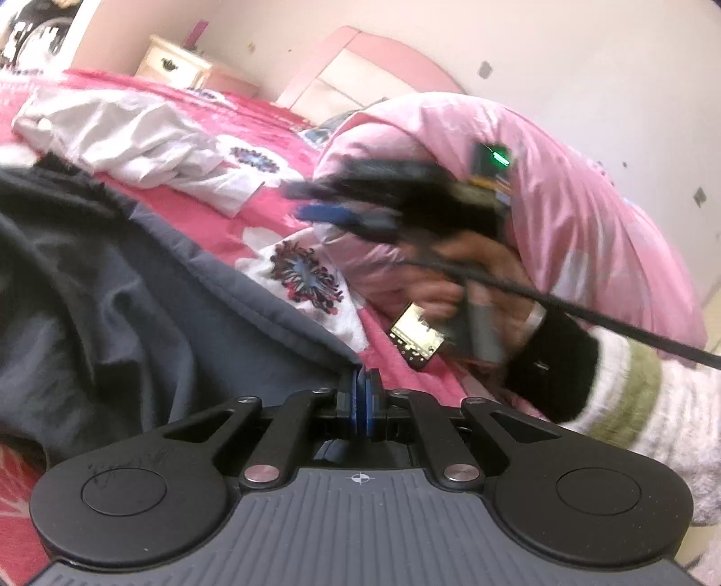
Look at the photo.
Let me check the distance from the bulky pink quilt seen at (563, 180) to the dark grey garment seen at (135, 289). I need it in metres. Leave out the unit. 0.476
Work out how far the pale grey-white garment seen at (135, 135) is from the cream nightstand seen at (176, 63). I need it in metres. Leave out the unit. 1.144
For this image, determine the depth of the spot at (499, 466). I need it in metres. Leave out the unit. 0.065
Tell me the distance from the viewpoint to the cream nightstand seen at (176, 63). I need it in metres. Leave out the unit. 1.034
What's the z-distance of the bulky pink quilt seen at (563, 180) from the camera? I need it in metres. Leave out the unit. 0.357
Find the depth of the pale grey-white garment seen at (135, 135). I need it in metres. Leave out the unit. 0.359
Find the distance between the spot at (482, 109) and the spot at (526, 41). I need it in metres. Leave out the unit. 1.209
